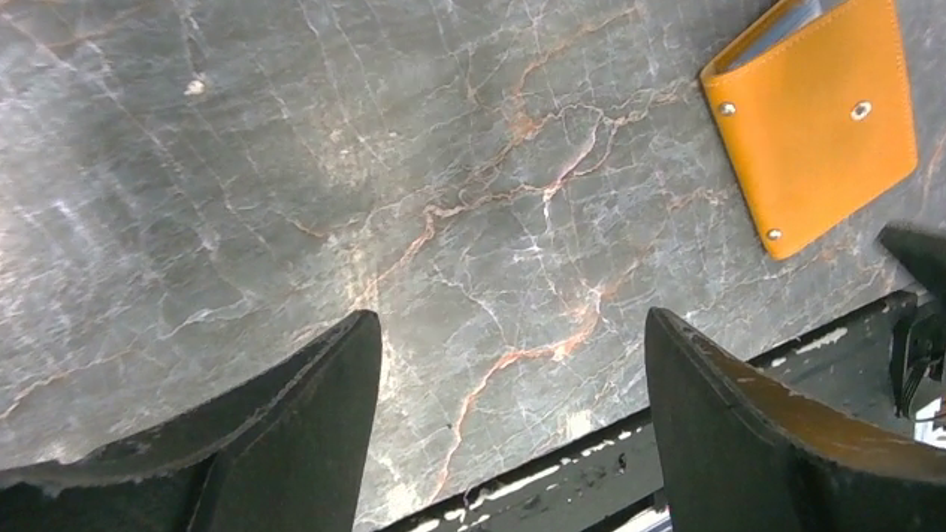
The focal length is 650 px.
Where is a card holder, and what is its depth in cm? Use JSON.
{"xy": [818, 114], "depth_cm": 27.7}
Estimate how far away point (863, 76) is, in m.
0.276
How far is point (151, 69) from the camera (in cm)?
16.8
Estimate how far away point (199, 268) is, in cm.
18.4
